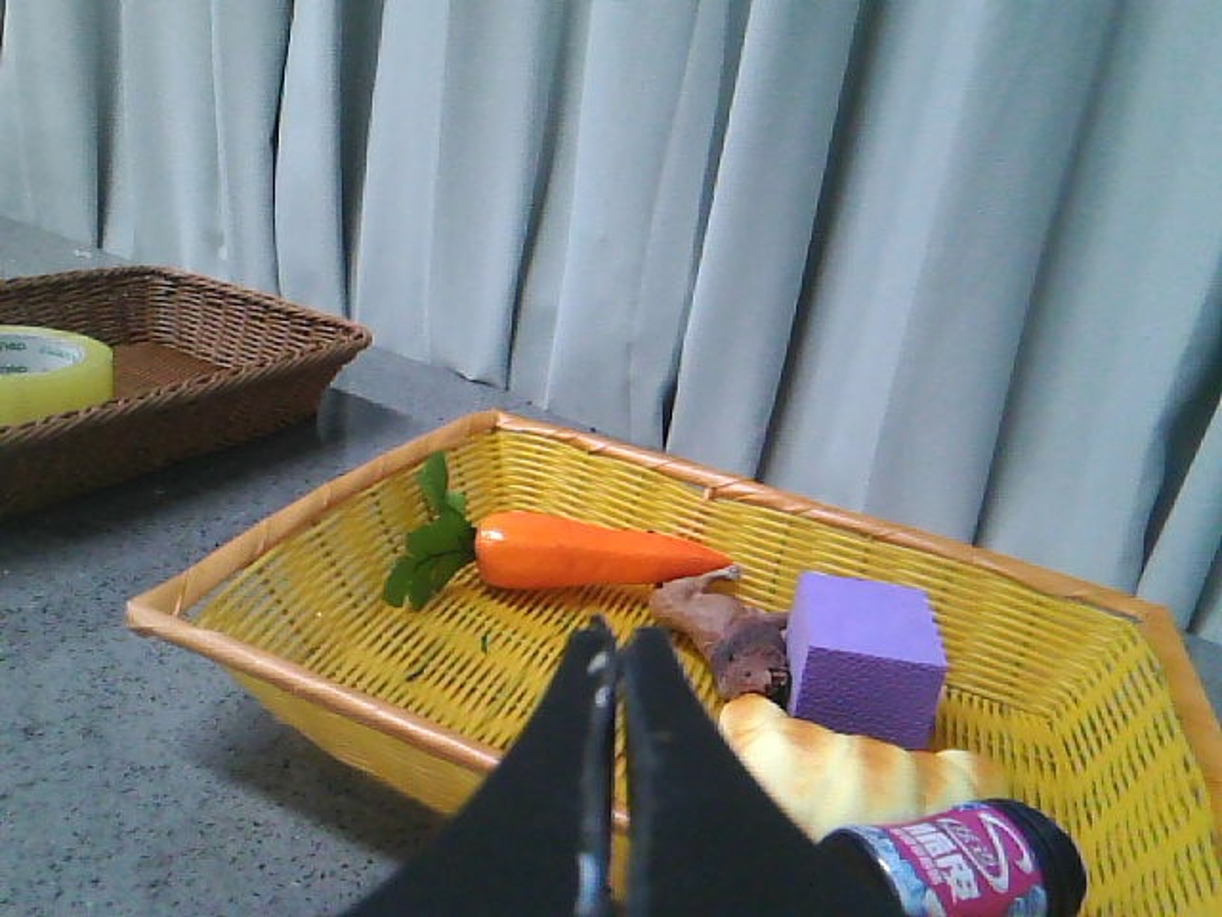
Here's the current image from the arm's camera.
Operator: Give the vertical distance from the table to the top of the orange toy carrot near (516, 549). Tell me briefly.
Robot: Its top is 4.9 cm up.
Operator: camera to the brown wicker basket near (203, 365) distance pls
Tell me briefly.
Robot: Maybe 72.3 cm.
